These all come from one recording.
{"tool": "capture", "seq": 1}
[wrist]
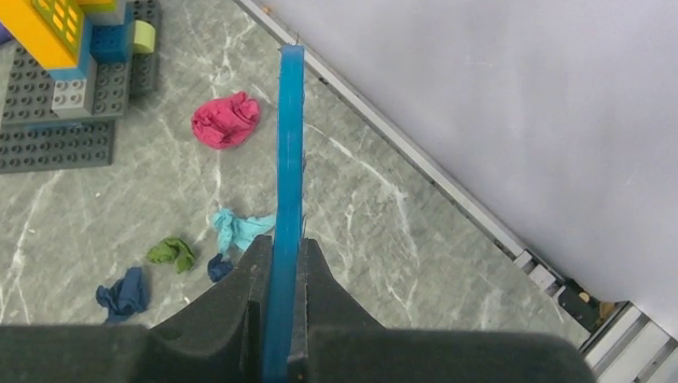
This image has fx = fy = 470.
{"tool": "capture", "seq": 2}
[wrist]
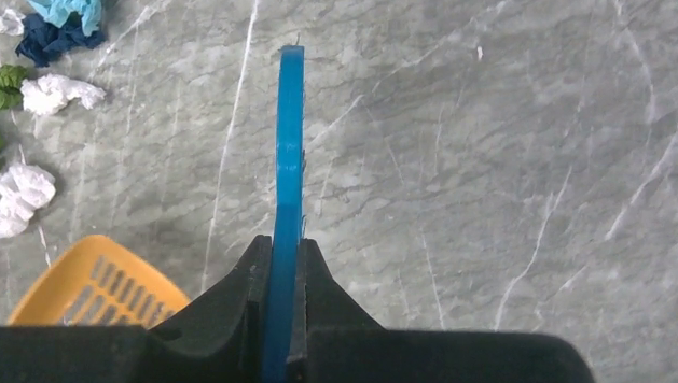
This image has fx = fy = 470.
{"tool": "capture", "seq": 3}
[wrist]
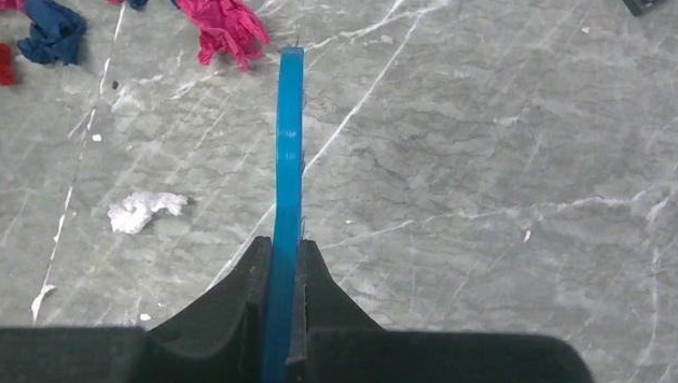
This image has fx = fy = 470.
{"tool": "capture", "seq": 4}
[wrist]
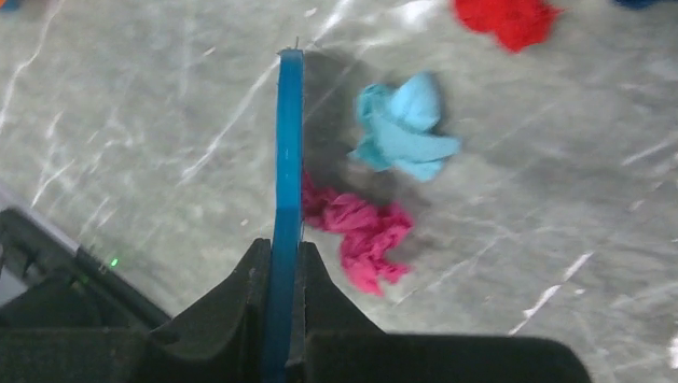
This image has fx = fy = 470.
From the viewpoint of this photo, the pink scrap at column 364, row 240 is 22 centimeters away.
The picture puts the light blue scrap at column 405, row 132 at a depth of 19 centimeters.
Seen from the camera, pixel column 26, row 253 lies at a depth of 37 centimeters.
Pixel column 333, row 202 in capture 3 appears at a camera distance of 35 centimeters.
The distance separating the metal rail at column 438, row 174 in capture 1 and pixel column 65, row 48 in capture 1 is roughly 38 centimeters.
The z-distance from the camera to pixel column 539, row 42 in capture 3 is 35 centimeters.
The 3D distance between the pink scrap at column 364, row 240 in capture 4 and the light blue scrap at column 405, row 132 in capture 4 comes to 6 centimeters.
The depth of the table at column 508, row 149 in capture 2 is 33 centimeters.
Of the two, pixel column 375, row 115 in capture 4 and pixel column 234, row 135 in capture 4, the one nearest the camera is pixel column 375, row 115 in capture 4.
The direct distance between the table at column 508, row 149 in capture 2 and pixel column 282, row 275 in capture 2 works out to 26 centimeters.
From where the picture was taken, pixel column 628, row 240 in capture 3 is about 35 centimeters away.
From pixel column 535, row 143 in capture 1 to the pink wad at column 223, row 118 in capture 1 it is 29 centimeters.
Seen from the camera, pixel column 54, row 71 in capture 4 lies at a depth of 30 centimeters.
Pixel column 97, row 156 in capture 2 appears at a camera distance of 33 centimeters.
